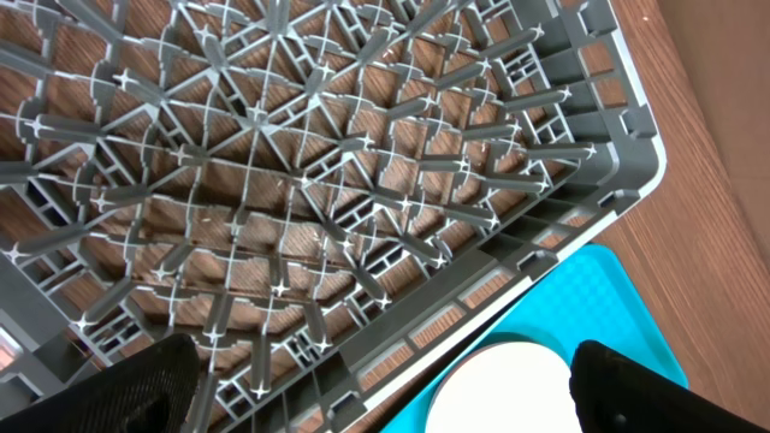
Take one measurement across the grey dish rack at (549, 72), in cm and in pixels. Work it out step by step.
Real size ≈ 45.8 cm
Opposite edges: (36, 215), (619, 215)
Apparent size = 619 − 36 = 583 px
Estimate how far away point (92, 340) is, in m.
0.300
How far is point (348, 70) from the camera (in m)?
0.334
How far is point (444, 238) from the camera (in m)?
0.385
